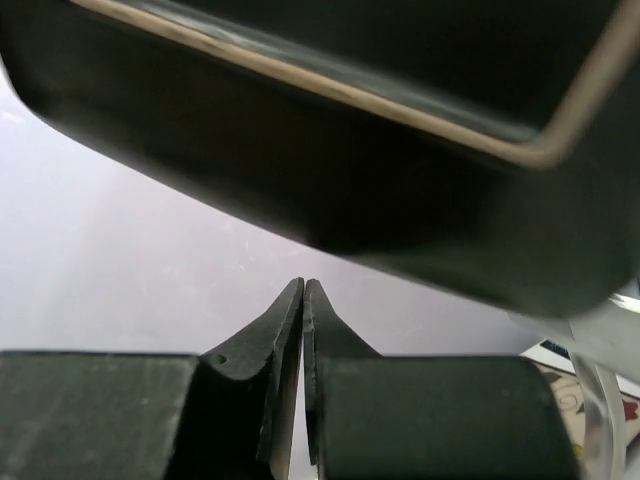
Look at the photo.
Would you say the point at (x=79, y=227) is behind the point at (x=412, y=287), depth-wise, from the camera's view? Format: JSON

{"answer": false}

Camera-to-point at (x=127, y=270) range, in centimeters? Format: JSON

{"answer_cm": 56}

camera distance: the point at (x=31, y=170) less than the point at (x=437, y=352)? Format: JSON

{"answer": true}

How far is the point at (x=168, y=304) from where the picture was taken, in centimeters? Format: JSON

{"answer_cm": 58}

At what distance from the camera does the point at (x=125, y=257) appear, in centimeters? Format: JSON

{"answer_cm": 56}

